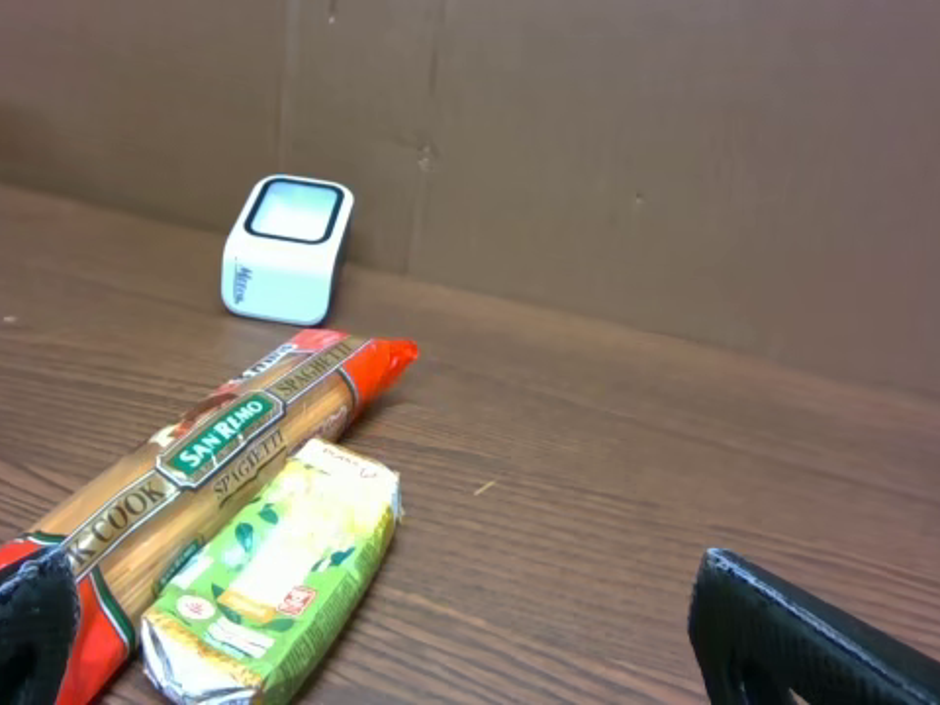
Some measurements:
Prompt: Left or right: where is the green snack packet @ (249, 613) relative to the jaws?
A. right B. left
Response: B

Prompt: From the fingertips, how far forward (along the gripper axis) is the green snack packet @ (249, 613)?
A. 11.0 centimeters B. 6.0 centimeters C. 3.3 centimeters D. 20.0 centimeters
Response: A

